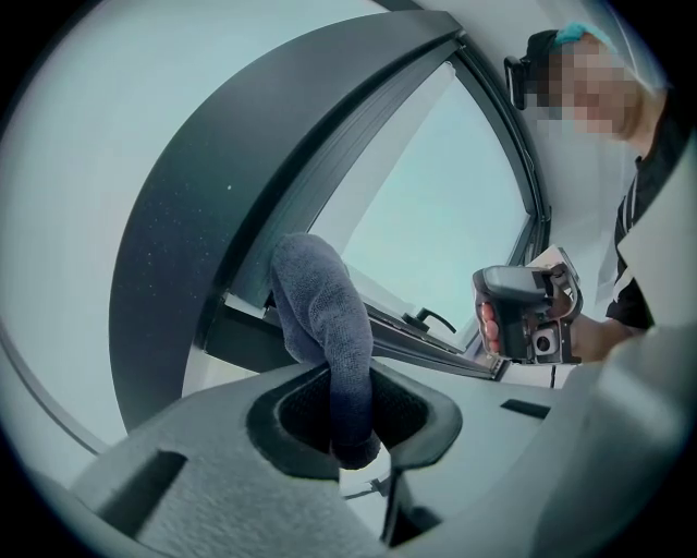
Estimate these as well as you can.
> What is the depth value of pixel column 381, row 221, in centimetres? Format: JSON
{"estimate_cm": 34.2}
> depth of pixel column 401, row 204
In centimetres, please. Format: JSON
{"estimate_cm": 34.5}
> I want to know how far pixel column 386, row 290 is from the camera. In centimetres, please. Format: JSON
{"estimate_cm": 40.6}
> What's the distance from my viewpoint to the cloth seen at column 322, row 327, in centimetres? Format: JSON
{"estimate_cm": 9.1}
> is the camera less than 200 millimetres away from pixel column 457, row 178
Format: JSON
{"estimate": false}
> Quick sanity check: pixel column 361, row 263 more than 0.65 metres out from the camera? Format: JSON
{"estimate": false}
